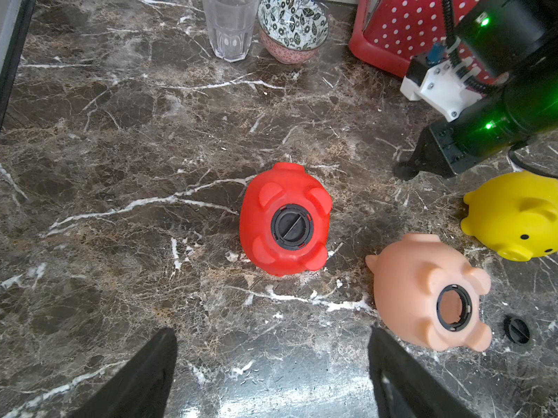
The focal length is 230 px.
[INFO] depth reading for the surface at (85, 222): 28.6 cm
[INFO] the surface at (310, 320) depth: 30.6 cm
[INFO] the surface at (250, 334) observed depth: 28.8 cm
